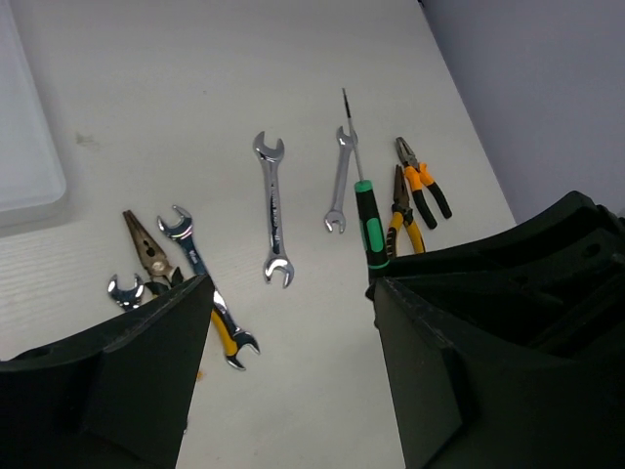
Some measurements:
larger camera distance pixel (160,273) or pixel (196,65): pixel (196,65)
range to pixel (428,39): 68.1 centimeters
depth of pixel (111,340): 8.3 centimeters
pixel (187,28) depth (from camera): 43.9 centimeters
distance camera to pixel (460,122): 66.0 centimeters
